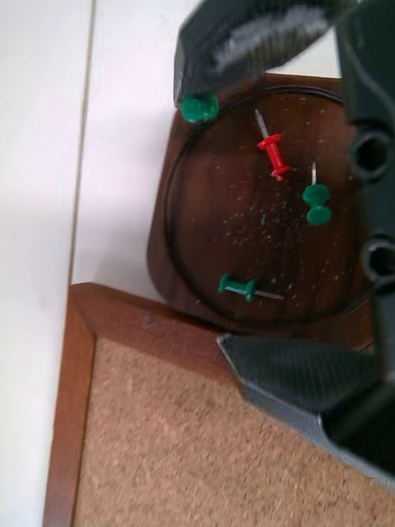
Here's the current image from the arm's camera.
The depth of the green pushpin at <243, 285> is 0.126 meters.
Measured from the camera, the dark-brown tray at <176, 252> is 0.136 meters away.
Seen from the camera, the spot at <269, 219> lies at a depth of 0.123 meters.
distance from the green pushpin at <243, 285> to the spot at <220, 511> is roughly 0.091 meters
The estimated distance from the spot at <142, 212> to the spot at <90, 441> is 0.108 meters.
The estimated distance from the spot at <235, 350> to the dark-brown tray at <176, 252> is 0.054 meters.
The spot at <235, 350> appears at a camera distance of 0.095 meters.
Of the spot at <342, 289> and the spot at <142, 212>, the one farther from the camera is the spot at <142, 212>.
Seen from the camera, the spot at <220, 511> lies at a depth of 0.129 meters.
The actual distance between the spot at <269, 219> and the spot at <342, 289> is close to 0.036 meters.
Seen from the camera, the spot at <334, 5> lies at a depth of 0.061 meters.
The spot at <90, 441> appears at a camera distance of 0.151 meters.
